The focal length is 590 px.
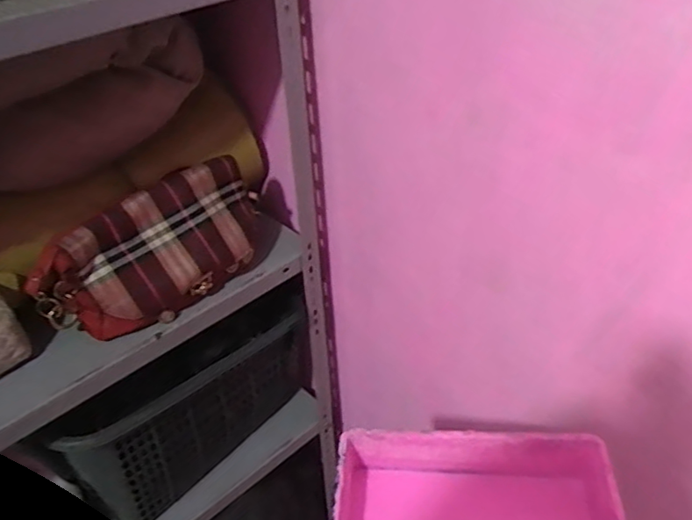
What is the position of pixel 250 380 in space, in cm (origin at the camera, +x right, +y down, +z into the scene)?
(-17.6, 22.2, 107.8)

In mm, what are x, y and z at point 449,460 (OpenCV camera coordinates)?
(117, 226, 662)

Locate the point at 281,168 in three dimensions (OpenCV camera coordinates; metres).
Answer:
(-0.120, -0.171, 1.095)

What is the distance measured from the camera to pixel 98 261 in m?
0.80

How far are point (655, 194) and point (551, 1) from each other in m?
0.21

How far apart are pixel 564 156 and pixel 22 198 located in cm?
71.8

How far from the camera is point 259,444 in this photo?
121.1 cm

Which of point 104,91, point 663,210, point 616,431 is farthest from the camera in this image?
point 104,91

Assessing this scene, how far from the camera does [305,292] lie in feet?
3.41

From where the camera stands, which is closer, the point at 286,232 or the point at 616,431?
the point at 616,431

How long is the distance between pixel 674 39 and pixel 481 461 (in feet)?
1.51

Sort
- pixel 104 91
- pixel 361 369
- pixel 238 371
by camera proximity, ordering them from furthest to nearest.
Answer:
pixel 361 369
pixel 238 371
pixel 104 91

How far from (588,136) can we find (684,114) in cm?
8.8

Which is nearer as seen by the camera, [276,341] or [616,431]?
[616,431]

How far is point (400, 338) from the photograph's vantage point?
1.05m

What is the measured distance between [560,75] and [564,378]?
408 millimetres

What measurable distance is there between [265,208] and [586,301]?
2.141 feet

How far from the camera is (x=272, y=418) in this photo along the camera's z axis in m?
1.26

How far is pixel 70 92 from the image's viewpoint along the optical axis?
82.2 cm

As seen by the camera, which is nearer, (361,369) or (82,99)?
(82,99)

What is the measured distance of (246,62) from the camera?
90.2 centimetres

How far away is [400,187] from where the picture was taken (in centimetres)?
85.8

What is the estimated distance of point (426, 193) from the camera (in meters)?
0.83
